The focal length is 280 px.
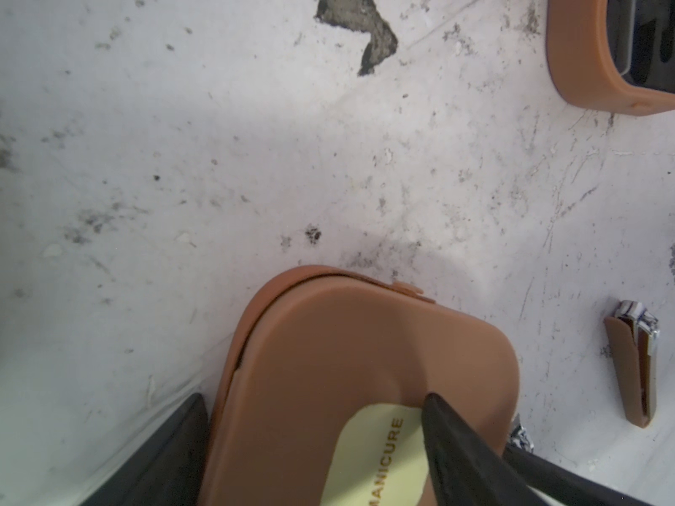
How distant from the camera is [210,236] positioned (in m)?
0.091

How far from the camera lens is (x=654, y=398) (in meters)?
0.194

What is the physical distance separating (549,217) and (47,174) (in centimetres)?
20.6

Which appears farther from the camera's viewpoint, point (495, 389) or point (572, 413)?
point (572, 413)

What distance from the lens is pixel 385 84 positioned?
11.0 centimetres

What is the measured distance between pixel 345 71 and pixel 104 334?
0.377ft

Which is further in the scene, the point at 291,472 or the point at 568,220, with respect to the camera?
the point at 568,220

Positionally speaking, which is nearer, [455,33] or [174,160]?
[174,160]

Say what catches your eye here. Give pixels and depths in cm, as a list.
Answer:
- white marble table (225, 176): 9.1 cm
- closed brown rounded-square plastic case (357, 371): 8.7 cm

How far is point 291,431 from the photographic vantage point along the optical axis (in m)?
0.081

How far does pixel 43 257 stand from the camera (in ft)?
0.244

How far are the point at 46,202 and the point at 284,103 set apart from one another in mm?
75

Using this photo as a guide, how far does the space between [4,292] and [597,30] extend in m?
0.227

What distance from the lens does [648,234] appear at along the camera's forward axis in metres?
0.193

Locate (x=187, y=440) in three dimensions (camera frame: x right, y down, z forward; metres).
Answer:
(-0.040, 0.047, 0.073)

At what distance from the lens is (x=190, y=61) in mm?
84

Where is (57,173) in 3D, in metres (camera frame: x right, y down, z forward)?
(-0.078, -0.021, 0.074)

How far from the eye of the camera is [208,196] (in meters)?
0.089
